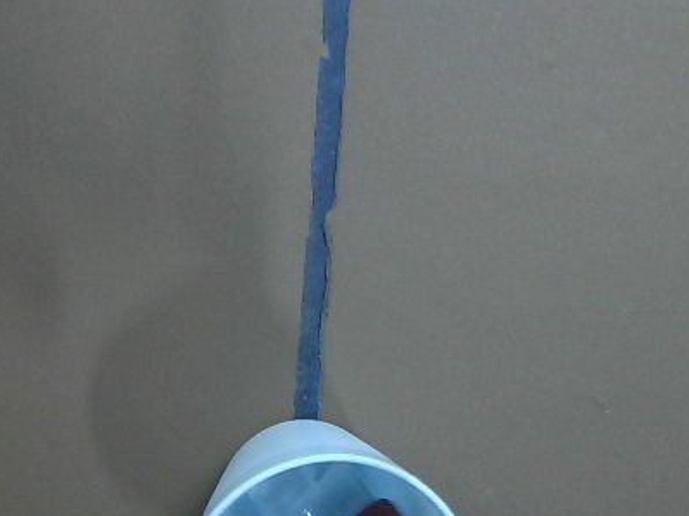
what is distance of the surface at [594, 463] to the camera
Answer in cm. Leave out the unit. Answer: 29.9
Tell me the distance from the viewpoint to the surface at [586, 204]. Answer in cm. Leave out the unit. Answer: 29.6
Depth estimate for the surface at [399, 416], please. Answer in cm. Leave out the unit. Answer: 28.8
What distance separates the surface at [467, 330] from the camera (cm)? Leave out the unit. Answer: 29.1
Could you estimate how far the surface at [237, 126] is from the camera (cm)? Leave out the unit. Answer: 27.7
The surface at [199, 126] is how far from the camera (cm)? Leave out the unit. Answer: 27.5
How far apart are the surface at [199, 126] and the surface at [501, 230] in real space, point to point (cm)? Leave out the unit. Answer: 11.4
Not the pixel distance, the real one: how far is the surface at [399, 416] from the surface at [237, 126] (cm)? Leave out the unit. Answer: 11.7
